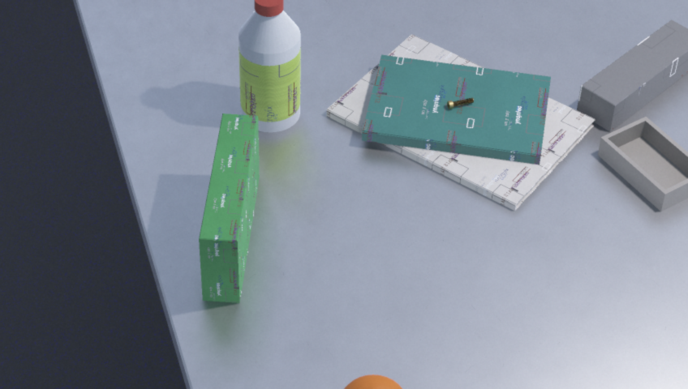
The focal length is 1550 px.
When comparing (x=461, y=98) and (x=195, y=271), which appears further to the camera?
(x=461, y=98)

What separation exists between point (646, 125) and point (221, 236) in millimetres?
504

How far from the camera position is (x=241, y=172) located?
149.3 centimetres

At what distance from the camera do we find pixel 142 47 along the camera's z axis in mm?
1761

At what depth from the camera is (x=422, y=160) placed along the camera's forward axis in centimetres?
162.9

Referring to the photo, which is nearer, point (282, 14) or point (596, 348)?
point (596, 348)

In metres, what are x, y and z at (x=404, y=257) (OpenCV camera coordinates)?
(0.060, 0.062, 1.537)

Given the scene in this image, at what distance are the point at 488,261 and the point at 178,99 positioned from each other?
40.3 cm

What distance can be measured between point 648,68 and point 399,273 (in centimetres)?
39.3

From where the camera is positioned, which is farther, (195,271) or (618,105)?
(618,105)

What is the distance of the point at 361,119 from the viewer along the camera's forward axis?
1667mm

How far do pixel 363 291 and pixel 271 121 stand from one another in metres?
0.248

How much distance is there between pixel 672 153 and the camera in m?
1.635

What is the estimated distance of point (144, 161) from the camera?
1.627 m

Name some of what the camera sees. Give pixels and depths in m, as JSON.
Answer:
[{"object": "book", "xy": [463, 128], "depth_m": 1.641}, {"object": "bolt", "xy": [459, 103], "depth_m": 1.660}]

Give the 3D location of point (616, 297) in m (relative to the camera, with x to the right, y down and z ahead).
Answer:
(0.265, 0.100, 1.506)

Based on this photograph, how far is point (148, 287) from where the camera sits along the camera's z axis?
2529mm

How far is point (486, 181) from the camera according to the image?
1604 millimetres
